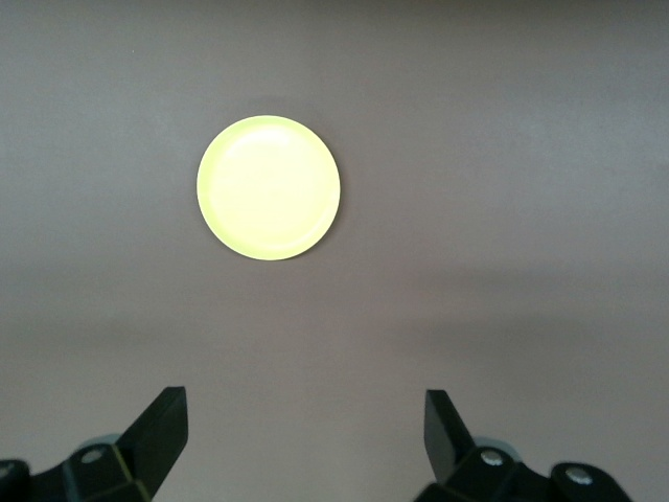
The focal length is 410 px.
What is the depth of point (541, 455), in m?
0.594
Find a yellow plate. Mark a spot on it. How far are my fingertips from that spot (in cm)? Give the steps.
Where the fingertips would meet: pixel (310, 399), depth ≈ 16.4 cm
Yellow plate: pixel (269, 186), depth ≈ 53.4 cm
Forward = object depth − fingertip depth = 53.4 − 16.4 = 37.0 cm
Right of the fingertips ≈ -7.9 cm
Down from the fingertips ≈ -14.7 cm
Straight-line distance = √(forward² + right² + down²) = √(37.0² + (-7.9)² + (-14.7)²) = 40.6 cm
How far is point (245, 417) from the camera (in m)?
0.589
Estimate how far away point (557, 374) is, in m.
0.576
